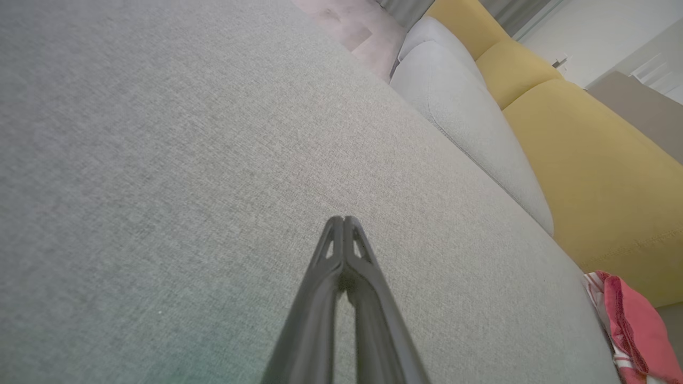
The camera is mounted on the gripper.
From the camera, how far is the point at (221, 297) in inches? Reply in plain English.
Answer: 4.6 in from the camera.
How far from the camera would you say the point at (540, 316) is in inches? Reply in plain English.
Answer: That's 10.1 in.
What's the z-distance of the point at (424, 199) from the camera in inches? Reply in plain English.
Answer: Estimated at 9.6 in.
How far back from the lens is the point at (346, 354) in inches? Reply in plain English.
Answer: Approximately 5.3 in.
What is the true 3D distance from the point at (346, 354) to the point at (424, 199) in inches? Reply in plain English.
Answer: They're about 6.1 in apart.
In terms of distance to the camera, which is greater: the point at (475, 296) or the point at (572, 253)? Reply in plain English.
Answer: I'd go with the point at (572, 253).
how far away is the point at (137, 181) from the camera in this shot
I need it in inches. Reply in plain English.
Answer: About 4.8 in from the camera.
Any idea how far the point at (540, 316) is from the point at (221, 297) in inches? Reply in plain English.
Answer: 12.1 in or so.
